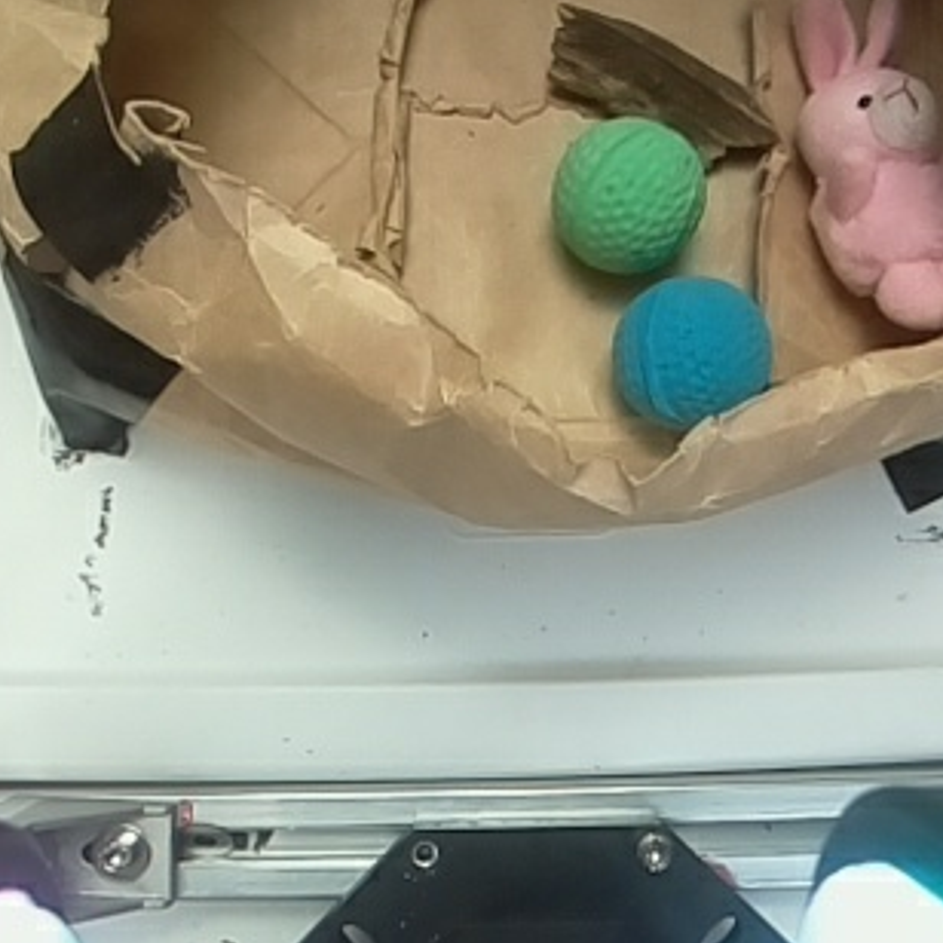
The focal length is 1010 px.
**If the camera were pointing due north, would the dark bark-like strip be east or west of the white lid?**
East.

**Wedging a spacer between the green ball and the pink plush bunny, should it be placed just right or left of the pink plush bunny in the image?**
Left.

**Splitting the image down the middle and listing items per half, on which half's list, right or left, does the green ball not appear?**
Left.

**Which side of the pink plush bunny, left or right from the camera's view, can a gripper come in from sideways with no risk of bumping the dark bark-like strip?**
Right.

